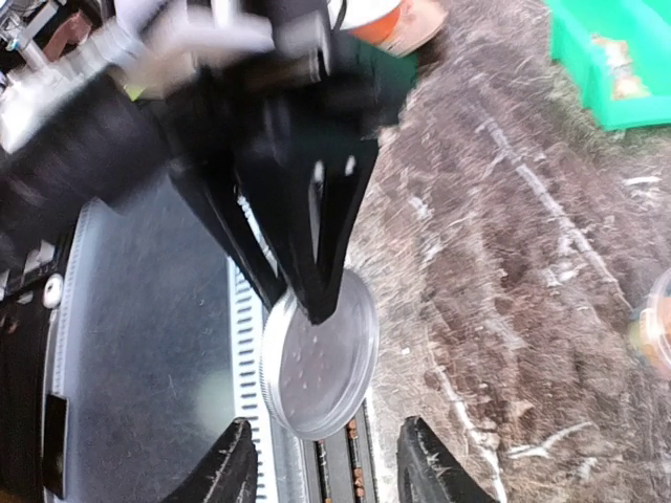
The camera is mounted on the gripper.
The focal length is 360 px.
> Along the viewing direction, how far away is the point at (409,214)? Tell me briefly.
The point at (409,214) sits about 13.2 inches away.
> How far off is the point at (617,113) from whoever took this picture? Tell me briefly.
Depth: 9.9 inches.
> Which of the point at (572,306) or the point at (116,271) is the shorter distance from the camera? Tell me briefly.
It looks like the point at (572,306) is nearer.
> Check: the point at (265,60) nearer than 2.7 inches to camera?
nope
